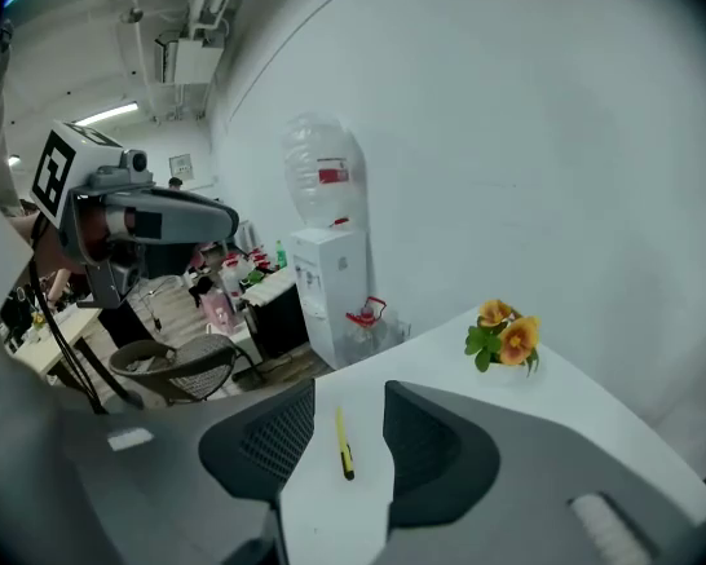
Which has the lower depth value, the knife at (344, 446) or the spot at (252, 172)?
the knife at (344, 446)
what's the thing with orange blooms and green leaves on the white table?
It's a small flower arrangement, maybe artificial.
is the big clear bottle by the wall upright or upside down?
It's upside down, mounted on top of the white unit.
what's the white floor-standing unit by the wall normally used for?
dispensing drinking water
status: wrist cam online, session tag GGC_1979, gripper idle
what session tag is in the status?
GGC_1979
